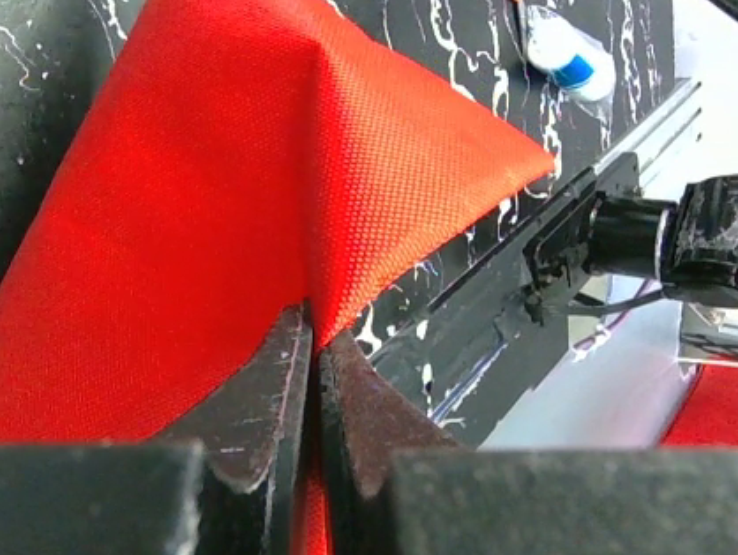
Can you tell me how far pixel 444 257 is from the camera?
0.418m

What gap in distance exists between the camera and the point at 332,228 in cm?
13.2

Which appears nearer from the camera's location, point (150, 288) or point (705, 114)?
point (150, 288)

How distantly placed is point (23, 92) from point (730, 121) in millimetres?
740

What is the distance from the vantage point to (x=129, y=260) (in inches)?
6.34

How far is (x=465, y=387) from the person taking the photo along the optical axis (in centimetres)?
46.1

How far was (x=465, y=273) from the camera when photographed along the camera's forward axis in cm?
44.4

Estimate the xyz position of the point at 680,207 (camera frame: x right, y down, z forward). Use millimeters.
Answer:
(224, -51, 509)

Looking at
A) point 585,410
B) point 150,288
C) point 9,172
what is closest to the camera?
point 150,288

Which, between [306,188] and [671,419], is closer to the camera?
[306,188]

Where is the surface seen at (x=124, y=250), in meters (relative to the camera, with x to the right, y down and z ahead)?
(-0.058, -0.007, 0.162)

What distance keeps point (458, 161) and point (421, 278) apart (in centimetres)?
25.9

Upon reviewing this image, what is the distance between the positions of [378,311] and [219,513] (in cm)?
33.4

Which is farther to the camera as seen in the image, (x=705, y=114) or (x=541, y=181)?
(x=705, y=114)

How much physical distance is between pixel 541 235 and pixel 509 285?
47 mm

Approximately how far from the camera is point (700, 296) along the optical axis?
48.8cm

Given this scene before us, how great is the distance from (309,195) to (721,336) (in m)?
0.807

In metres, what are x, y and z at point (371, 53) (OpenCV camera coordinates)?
(0.001, -0.052, 0.158)

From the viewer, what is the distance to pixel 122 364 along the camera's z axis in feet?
0.521

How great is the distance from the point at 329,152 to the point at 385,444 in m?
0.075

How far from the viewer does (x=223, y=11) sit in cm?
16.2

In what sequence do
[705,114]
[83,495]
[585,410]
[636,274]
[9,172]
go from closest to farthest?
[83,495]
[9,172]
[636,274]
[585,410]
[705,114]

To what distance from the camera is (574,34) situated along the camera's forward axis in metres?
0.450
